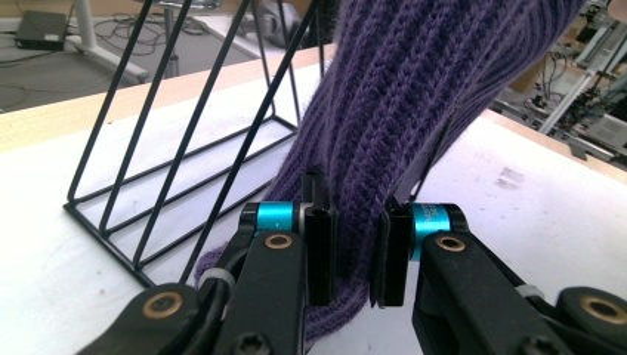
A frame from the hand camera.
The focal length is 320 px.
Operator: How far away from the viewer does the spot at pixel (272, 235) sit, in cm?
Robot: about 7.4cm
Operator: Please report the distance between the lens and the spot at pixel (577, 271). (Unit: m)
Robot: about 0.255m
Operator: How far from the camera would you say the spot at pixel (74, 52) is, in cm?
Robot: about 159.4cm
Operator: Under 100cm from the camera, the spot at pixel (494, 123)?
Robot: yes
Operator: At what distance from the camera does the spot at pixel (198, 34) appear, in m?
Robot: about 2.145m
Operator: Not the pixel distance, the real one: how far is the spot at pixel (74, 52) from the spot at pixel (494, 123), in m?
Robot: about 1.928m
